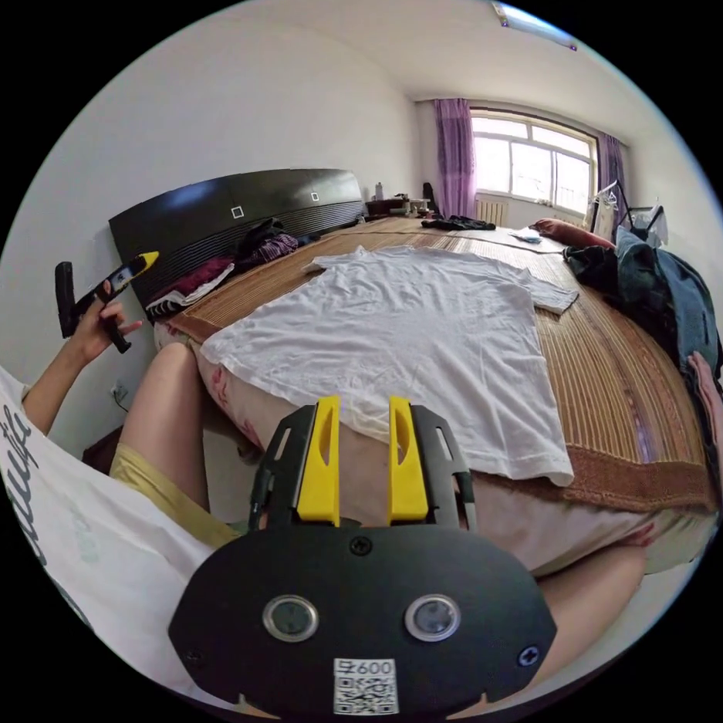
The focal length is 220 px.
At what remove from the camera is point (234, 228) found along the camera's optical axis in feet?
4.030

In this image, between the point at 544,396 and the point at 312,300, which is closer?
the point at 544,396

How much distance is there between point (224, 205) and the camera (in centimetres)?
111.8

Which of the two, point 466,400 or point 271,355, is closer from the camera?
point 466,400

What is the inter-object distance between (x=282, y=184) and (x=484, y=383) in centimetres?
210.4

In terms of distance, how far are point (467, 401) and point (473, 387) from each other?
0.027m

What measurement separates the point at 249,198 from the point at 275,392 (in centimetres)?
171.7

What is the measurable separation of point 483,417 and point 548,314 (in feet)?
1.286

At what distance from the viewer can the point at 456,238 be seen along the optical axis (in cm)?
105.5

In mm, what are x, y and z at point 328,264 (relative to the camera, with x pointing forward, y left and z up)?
(787, 127, 372)

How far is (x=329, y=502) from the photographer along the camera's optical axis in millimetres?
60

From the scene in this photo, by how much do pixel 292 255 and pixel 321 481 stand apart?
1.276 m

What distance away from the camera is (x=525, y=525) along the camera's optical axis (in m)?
0.149

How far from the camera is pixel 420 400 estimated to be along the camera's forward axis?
0.934 ft

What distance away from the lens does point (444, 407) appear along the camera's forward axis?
27.1 cm

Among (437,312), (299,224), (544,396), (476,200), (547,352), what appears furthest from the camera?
(476,200)

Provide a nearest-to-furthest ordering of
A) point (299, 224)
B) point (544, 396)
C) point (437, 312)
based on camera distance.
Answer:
point (544, 396), point (437, 312), point (299, 224)

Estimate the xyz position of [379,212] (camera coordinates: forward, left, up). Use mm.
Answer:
(2448, -222, 1921)

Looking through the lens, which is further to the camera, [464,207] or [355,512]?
[464,207]

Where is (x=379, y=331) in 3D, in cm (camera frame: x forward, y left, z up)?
(41.7, -3.4, 5.8)

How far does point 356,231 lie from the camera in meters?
1.508

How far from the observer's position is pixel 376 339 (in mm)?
396

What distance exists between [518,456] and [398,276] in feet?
1.892
